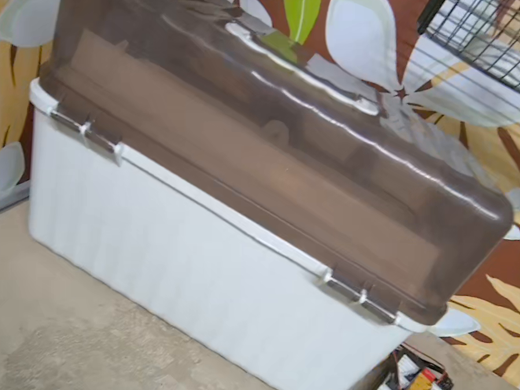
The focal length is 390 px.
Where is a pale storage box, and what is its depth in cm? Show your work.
Location: (247, 190)
Edges: (45, 66), (445, 308)
Size in pixels = sqrt((445 - 45)^2 + (308 - 66)^2) = 468 px
Physical size: about 31.4 cm
Distance from the camera = focal length * physical size / size in pixels = 390 * 31.4 / 468 = 26.2 cm
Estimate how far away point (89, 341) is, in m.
0.307
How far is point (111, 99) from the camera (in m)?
0.262
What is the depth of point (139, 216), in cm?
29.4
